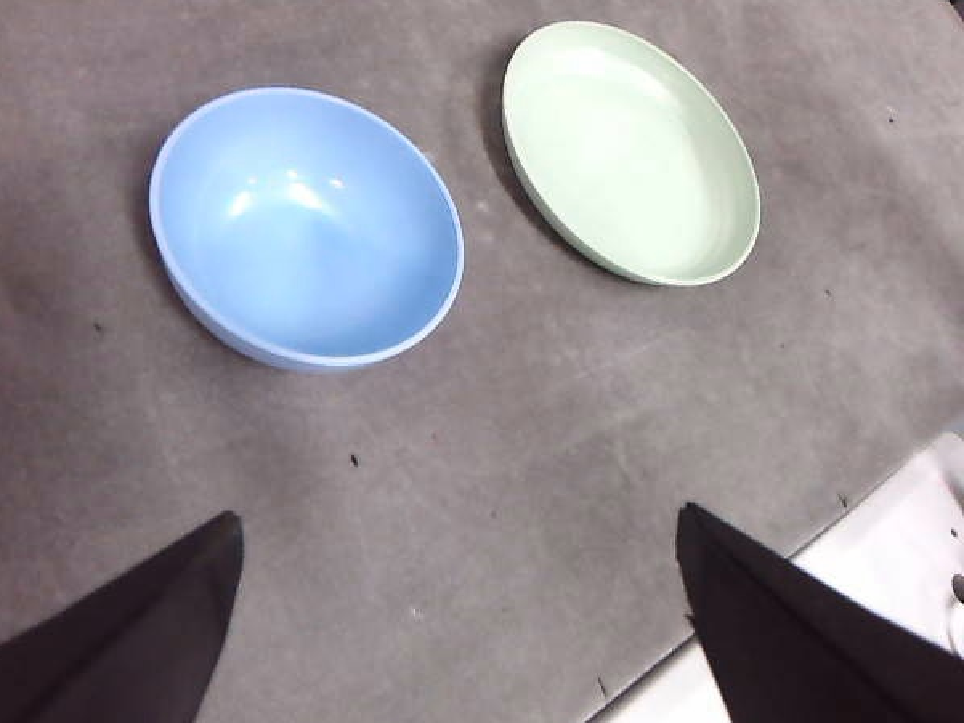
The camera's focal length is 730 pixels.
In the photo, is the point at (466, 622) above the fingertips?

no

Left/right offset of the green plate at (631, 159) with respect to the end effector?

11.5 centimeters to the right

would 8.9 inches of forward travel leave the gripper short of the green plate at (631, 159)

yes

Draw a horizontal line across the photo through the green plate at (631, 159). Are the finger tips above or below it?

below

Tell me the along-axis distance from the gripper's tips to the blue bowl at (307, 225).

25.8 centimeters

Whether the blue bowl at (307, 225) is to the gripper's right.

no

